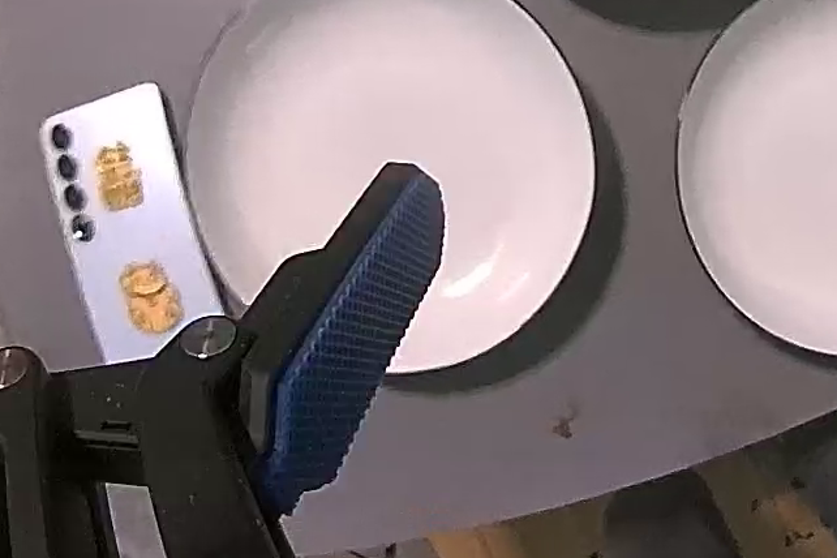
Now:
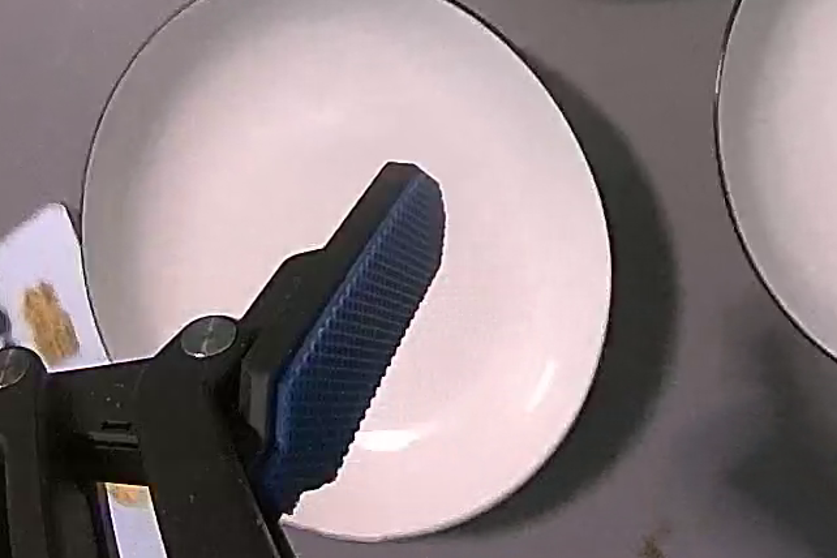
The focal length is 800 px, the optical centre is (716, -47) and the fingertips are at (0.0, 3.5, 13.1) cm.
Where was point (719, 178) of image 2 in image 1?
[674, 171]
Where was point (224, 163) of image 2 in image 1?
[314, 86]
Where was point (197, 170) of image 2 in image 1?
[292, 87]
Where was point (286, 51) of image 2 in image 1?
[380, 12]
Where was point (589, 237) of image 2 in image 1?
[577, 195]
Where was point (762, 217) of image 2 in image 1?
[700, 203]
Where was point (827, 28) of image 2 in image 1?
[766, 81]
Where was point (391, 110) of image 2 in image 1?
[453, 72]
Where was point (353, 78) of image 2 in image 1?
[428, 43]
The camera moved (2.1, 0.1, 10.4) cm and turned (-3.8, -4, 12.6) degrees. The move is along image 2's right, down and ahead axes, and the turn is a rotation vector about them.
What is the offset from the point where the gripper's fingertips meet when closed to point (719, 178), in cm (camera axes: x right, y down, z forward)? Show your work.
Same point in image 1: (674, 171)
Lens distortion: small
Without the rotation = (674, 171) rotated by (3.8, 4, -12.6) degrees = (772, 113)
Shift in y = 113 − 178 = -65 px
Pixels from centre = 113 − (-47) = 160 px
Depth = (focal length × move down − pixels from centre × move ahead) / shift = (800 × 0.1 − 160 × 10.4) / (-65) = (80 − 1664) / (-65) = -1584 / (-65) = 24.4 cm
Right of the camera ≈ 0.1 cm
Down from the camera ≈ 7.1 cm
Offset = (right, down, depth) − fingertips = (0.1, 7.1, 24.4) − (0.0, 3.5, 13.1) = (0.1, 3.6, 11.3) cm
Between the fingers? no
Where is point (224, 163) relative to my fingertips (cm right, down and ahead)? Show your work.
Same point in image 1: (314, 86)
Lens distortion: too large to triangulate
Estimated depth ≈ 20.7 cm
Right of the camera ≈ -15.2 cm
Down from the camera ≈ 6.5 cm
Offset = (right, down, depth) − fingertips = (-15.2, 6.5, 20.7) − (0.0, 3.5, 13.1) = (-15.2, 3.0, 7.6) cm
Between the fingers? no
